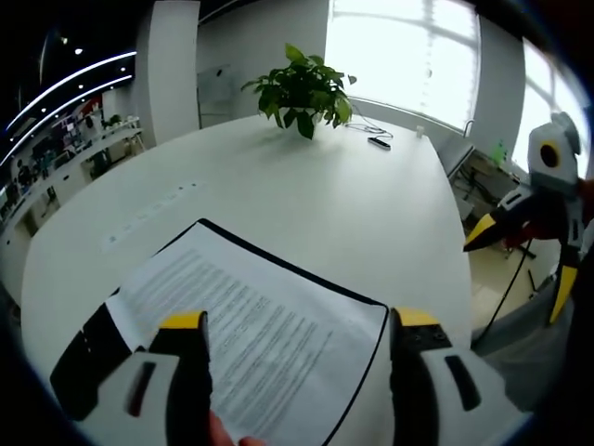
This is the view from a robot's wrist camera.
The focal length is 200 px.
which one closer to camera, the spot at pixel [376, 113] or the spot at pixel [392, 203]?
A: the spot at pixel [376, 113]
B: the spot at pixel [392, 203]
B: the spot at pixel [392, 203]
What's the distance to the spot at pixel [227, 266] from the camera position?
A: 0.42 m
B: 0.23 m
B: 0.23 m
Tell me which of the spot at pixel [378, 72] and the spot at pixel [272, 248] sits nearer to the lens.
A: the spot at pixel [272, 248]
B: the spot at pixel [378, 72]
A: the spot at pixel [272, 248]
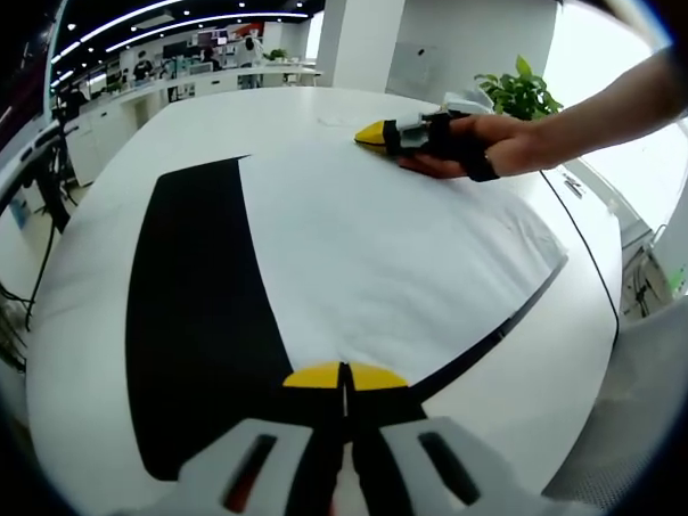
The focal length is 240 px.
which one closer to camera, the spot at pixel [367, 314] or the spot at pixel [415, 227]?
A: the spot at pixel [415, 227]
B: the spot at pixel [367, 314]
B: the spot at pixel [367, 314]
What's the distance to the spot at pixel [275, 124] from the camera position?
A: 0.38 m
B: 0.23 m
A: 0.38 m
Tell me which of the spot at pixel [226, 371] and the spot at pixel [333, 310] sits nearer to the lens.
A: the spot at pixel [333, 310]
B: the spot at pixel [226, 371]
B: the spot at pixel [226, 371]
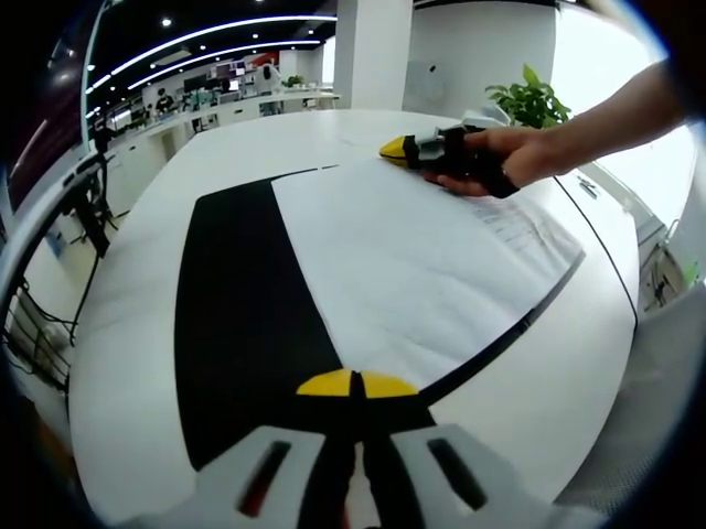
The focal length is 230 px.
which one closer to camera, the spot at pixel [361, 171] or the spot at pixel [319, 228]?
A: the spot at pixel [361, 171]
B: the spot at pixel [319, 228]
B: the spot at pixel [319, 228]
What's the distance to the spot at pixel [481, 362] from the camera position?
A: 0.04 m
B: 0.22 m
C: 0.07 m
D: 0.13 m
D: 0.13 m
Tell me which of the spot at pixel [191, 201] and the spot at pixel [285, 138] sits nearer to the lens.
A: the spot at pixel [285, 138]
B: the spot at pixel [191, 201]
B: the spot at pixel [191, 201]
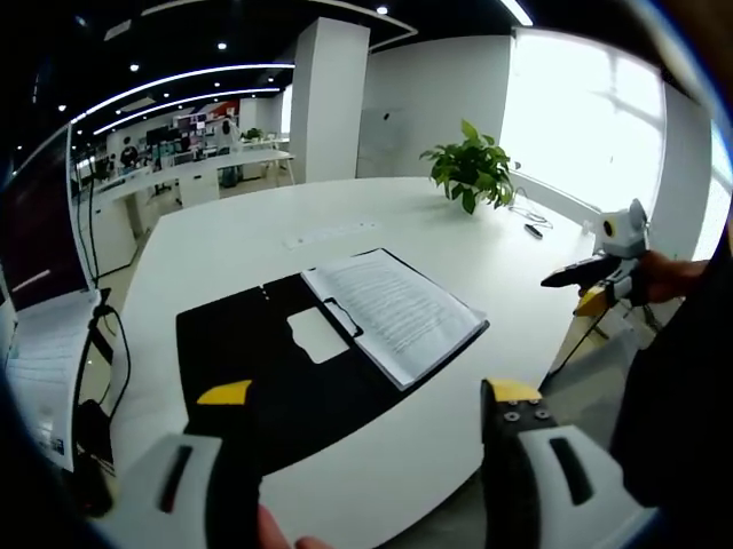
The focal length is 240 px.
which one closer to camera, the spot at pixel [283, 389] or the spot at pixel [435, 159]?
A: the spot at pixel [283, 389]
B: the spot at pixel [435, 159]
A: the spot at pixel [283, 389]
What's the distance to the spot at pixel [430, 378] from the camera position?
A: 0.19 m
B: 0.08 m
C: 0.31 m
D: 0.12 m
C: 0.31 m
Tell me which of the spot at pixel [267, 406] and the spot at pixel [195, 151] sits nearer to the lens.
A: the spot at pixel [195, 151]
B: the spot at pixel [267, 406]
B: the spot at pixel [267, 406]
